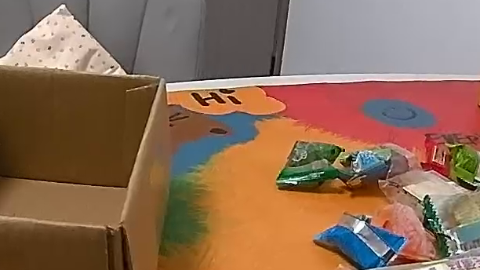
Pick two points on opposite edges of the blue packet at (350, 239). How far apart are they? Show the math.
Actual span: about 5.5 cm
Endpoints: (326, 229), (396, 260)
Span in pixels = sqrt((396 - 326)^2 + (260 - 229)^2) = 77 px
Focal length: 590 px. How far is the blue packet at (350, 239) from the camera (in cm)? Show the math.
Distance = focal length * actual span / span in pixels = 590 * 5.5 / 77 = 42.1 cm
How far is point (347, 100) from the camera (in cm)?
71.0
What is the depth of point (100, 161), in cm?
45.6
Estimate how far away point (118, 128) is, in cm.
44.1
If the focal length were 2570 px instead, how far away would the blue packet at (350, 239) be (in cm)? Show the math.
Distance = focal length * actual span / span in pixels = 2570 * 5.5 / 77 = 183.6 cm
